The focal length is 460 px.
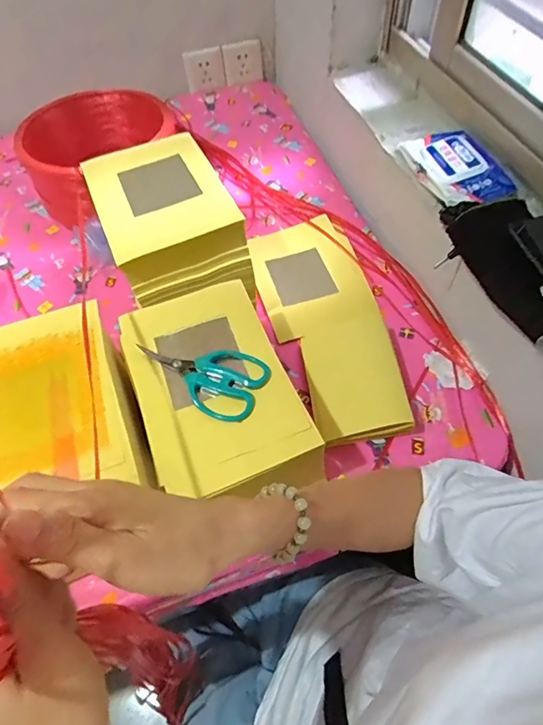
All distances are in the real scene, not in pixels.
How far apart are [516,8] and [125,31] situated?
73.0 centimetres

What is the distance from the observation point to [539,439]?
1.707 ft

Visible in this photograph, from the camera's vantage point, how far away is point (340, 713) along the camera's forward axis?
44.8 cm

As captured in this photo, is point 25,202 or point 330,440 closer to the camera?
point 330,440

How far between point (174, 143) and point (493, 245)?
1.496 feet

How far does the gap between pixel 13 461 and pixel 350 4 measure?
0.829m

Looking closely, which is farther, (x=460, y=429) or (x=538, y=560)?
(x=460, y=429)

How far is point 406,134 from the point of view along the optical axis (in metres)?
0.671

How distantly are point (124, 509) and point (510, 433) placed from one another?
0.495 metres

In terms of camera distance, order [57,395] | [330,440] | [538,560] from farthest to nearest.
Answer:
[330,440] > [57,395] > [538,560]

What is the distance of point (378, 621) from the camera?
528 millimetres

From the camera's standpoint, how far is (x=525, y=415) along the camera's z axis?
53.6cm

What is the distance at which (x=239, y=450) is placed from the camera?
46.6 cm

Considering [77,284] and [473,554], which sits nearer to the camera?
[473,554]

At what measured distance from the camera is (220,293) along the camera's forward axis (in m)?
0.567

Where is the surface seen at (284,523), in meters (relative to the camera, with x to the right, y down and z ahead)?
(0.008, 0.100, 0.284)

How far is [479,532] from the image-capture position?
13.06 inches

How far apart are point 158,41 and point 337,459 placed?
3.079 feet

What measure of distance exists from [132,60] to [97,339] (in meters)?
0.771

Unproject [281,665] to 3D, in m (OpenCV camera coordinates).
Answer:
(0.013, 0.383, 0.580)

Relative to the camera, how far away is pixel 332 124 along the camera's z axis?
2.741 feet

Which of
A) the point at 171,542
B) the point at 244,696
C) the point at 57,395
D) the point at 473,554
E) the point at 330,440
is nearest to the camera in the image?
the point at 171,542

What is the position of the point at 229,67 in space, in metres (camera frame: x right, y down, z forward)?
(-0.094, -0.657, 1.018)
